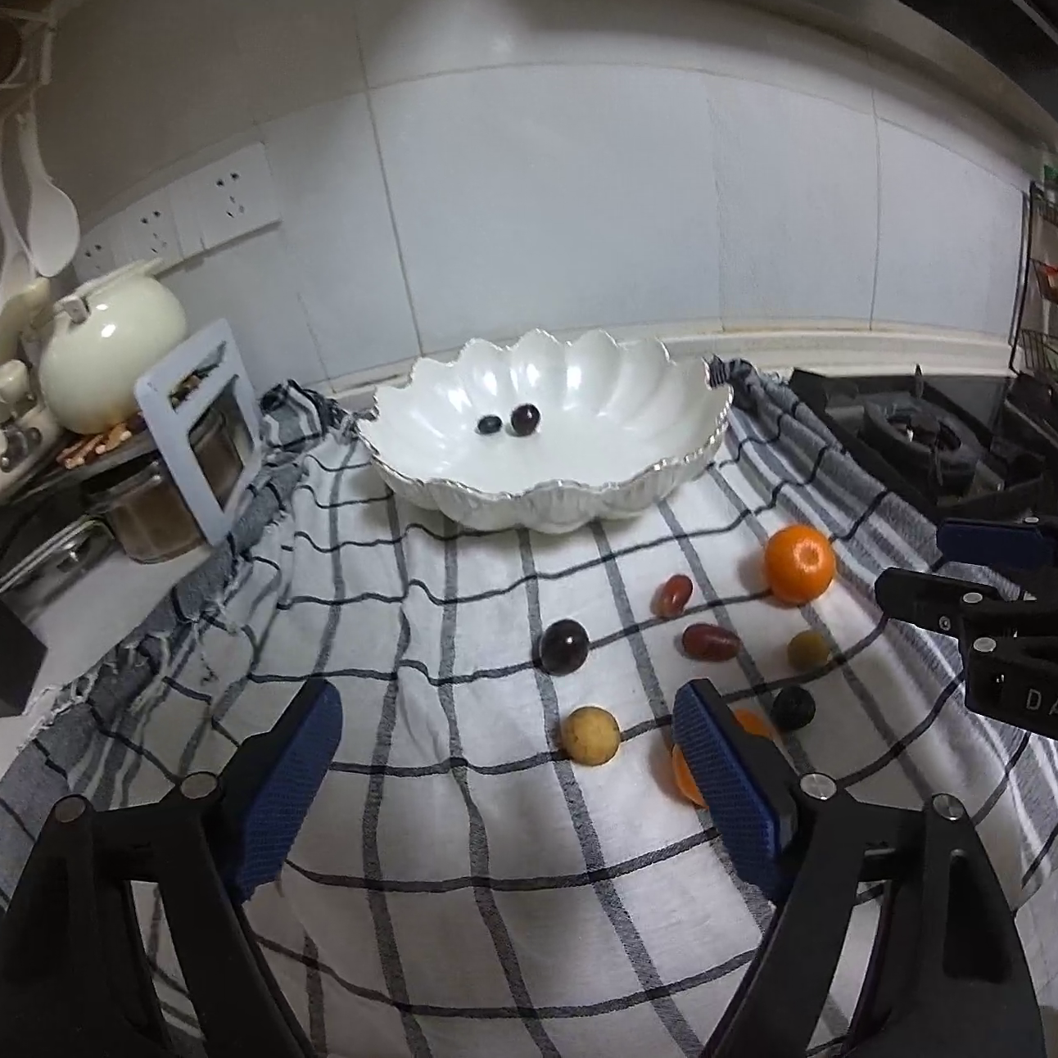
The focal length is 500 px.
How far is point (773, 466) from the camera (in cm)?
35.0
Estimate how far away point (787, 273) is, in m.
0.462
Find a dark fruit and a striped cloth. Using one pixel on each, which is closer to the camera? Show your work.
Dark fruit: at (564, 645), depth: about 25.0 cm
Striped cloth: at (473, 893), depth: about 17.3 cm
Depths: 17.3 < 25.0
Answer: striped cloth
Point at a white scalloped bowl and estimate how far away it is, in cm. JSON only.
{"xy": [633, 420], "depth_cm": 43.2}
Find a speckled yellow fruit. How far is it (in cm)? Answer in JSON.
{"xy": [592, 738], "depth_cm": 20.8}
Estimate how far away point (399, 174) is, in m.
0.368
